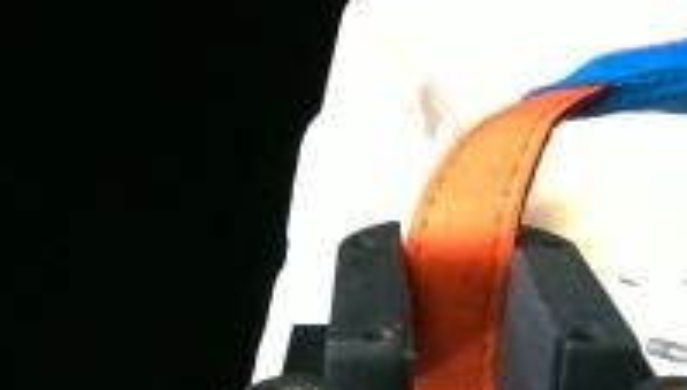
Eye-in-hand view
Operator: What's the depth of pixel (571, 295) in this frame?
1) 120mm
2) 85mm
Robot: 2)
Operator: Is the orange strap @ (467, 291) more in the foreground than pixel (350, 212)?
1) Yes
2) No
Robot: 1)
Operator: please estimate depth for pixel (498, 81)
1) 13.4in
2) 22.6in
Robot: 2)
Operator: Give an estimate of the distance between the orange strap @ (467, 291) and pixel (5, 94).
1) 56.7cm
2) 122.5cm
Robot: 2)
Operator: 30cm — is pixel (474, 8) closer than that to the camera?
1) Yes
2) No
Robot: 2)
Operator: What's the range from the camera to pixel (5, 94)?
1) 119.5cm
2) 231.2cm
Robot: 1)
